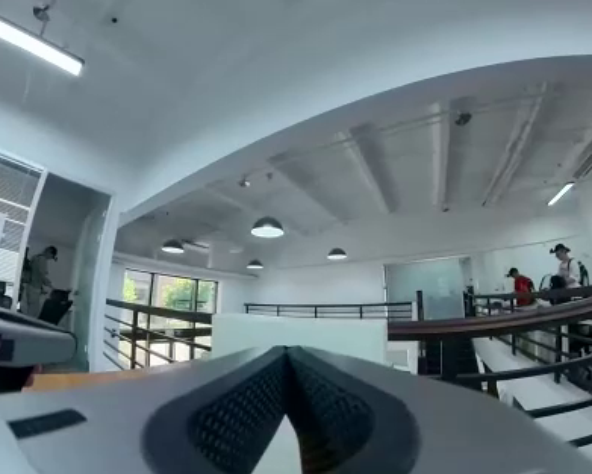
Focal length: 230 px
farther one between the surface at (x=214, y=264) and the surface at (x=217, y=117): The surface at (x=214, y=264)
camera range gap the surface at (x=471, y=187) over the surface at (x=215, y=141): 10 feet
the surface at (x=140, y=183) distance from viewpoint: 8 feet
